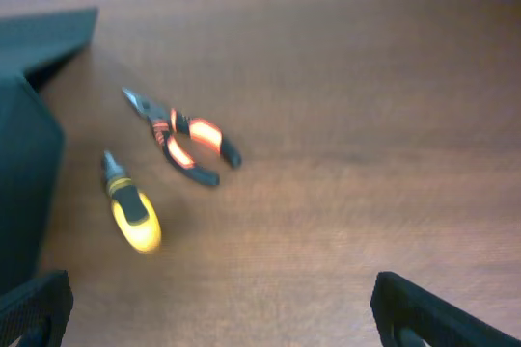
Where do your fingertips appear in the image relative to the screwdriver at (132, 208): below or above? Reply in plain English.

The fingertips appear below the screwdriver at (132, 208) in the image.

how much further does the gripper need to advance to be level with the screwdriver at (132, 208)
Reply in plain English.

Looking down the gripper's axis, the fingertips are behind the screwdriver at (132, 208) by 5.7in.

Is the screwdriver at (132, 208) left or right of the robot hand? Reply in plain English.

The side of the gripper that the screwdriver at (132, 208) is on is the left.

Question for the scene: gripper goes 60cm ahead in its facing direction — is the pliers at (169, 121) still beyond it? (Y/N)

N.

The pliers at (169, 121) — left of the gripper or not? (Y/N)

Y.

